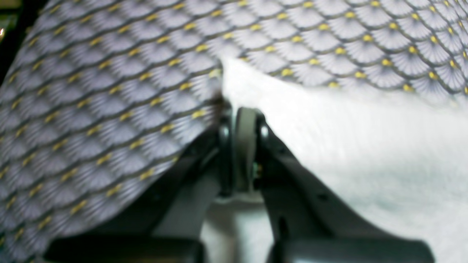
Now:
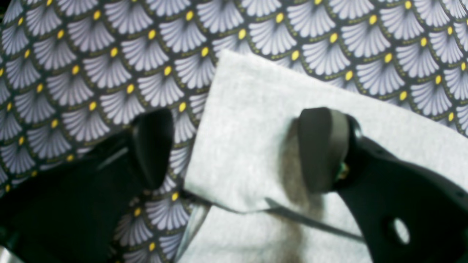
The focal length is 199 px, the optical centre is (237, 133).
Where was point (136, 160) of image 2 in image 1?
on the gripper
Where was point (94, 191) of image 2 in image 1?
on the gripper
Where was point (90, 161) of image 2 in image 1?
on the gripper
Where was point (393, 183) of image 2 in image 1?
on the gripper
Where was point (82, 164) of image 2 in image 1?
on the gripper
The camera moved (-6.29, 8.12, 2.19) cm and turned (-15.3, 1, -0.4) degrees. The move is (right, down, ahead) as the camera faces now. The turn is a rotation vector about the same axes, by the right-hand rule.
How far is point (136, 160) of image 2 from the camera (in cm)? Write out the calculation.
Same point in image 1: it moves with the camera, so can't triangulate
Estimated depth ≈ 7.6 cm
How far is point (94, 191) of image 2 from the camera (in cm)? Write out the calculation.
Same point in image 1: it moves with the camera, so can't triangulate
Estimated depth ≈ 6.3 cm
